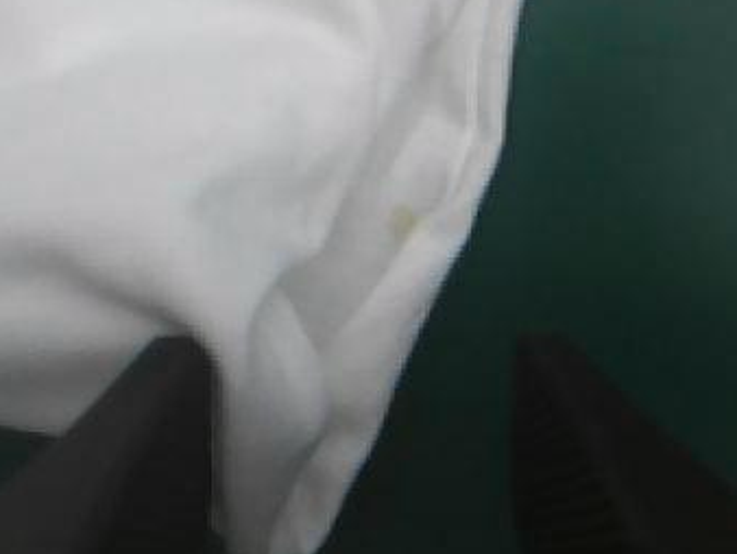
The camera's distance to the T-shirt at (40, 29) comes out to 139 mm.
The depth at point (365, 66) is 133 mm.
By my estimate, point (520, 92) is 144 mm from the camera.
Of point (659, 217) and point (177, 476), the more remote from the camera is point (659, 217).
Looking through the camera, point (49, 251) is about 133 mm away.
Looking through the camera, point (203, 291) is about 129 mm away.
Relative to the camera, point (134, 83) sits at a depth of 136 mm.
